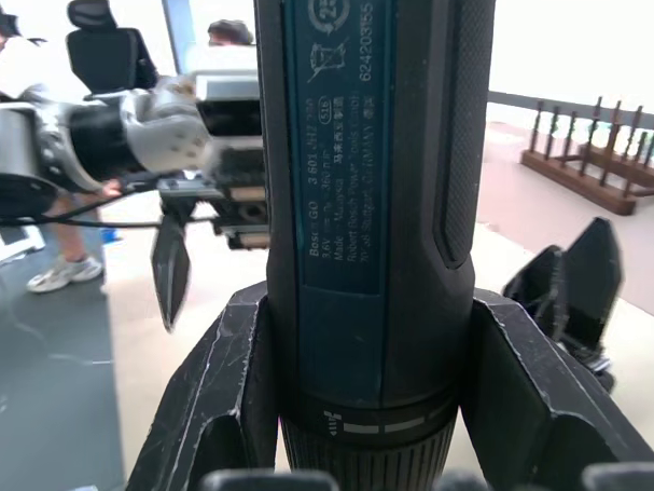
[request] What's the distance between the spot at pixel x=457, y=397 and the electric screwdriver at x=373, y=206? I need it in inches. Return JSON.
[reply] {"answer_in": 1.7}
[request] What's the distance between the spot at pixel x=135, y=144 and the spot at pixel x=503, y=394? I need it in inches. Return JSON.
[reply] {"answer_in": 11.0}
[request] What's the distance between the spot at pixel x=295, y=253 and the spot at pixel x=306, y=359? I need it in inches. Return JSON.
[reply] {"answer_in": 0.8}
